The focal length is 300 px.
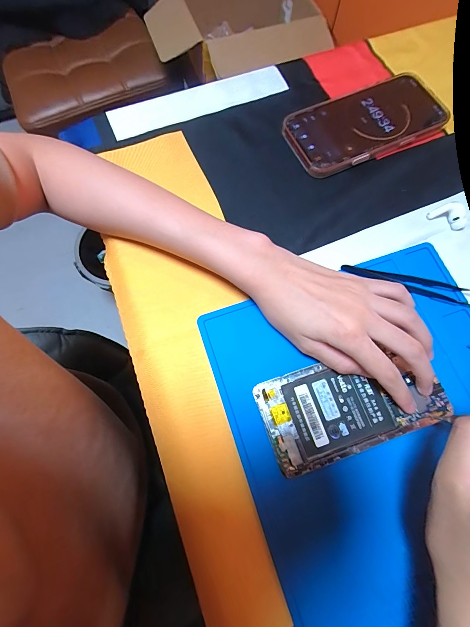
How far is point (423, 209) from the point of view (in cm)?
29.1

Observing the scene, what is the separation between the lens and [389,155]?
1.030 ft

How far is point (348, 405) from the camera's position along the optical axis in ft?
0.759

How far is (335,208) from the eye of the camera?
0.958ft

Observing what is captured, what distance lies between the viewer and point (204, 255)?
0.776 feet

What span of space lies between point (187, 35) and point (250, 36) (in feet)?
0.862

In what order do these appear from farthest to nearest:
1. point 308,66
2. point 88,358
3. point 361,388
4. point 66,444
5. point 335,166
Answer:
point 88,358, point 308,66, point 335,166, point 66,444, point 361,388

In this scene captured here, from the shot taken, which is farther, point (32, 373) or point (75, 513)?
point (75, 513)

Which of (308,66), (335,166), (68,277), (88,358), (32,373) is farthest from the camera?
(68,277)

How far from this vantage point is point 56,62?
81.9 cm

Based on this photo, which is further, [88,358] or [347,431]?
[88,358]

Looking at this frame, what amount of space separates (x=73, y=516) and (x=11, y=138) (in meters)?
0.350

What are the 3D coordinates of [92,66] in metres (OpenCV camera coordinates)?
(-0.407, -0.707, 0.850)

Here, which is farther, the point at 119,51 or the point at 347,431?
the point at 119,51

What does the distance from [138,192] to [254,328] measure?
5.89 inches

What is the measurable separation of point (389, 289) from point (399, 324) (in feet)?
0.095

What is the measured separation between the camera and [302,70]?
1.162ft

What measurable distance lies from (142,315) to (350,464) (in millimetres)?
209

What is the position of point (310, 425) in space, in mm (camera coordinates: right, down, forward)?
(57, 85, 227)

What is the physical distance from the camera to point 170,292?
0.271 m

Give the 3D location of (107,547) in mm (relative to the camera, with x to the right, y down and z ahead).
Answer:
(-139, 256, 324)

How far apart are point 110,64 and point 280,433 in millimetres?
1104

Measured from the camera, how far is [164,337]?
26.1cm
